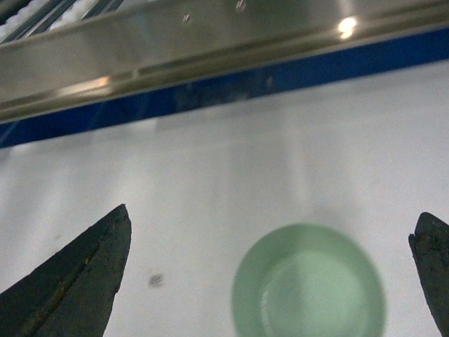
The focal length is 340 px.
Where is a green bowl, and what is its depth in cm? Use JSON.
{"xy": [306, 283], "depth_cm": 31.4}
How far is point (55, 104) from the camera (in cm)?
43.4
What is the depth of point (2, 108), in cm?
43.9
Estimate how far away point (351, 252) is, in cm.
29.5
